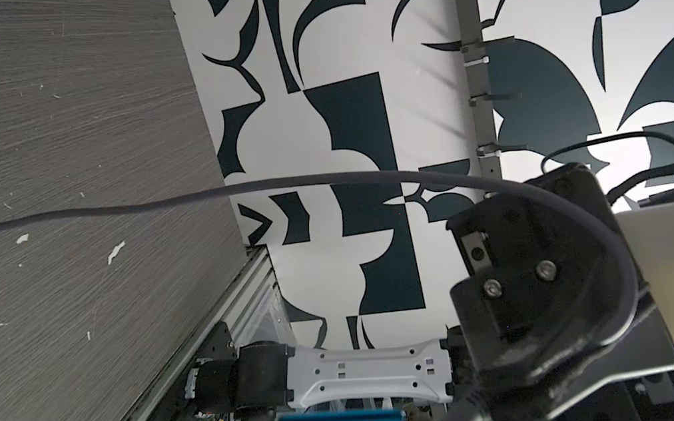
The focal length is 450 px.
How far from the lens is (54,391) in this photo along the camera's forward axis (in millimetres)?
418

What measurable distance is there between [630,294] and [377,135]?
2.166 feet

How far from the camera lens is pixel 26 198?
0.415 metres

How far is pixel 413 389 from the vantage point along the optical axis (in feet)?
1.680

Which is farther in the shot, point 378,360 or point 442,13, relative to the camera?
point 442,13

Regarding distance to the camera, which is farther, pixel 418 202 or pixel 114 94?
pixel 418 202

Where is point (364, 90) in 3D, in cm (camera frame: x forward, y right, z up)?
(75.4, 4.8, 19.3)

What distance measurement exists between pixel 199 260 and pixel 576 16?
2.153ft

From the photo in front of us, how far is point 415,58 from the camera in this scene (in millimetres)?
720

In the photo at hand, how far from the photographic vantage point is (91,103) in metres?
0.510

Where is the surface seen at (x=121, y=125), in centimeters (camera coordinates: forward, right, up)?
(55.4, -27.0, 10.1)

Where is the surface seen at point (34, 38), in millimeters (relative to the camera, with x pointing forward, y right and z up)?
(447, -309, 165)

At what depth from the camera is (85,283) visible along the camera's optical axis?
0.470m

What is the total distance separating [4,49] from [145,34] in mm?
234

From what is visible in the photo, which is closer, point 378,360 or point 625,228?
point 625,228

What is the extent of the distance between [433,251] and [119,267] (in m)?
0.535

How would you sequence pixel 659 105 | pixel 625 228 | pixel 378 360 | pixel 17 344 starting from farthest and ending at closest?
pixel 659 105 > pixel 378 360 > pixel 17 344 > pixel 625 228

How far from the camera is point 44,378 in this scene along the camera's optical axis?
1.347 ft

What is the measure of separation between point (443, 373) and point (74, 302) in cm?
40.0

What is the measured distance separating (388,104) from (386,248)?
25.4cm

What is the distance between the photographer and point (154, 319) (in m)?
0.564

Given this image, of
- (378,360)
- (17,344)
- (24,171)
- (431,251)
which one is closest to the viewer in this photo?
(17,344)

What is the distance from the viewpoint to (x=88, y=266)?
47.5cm
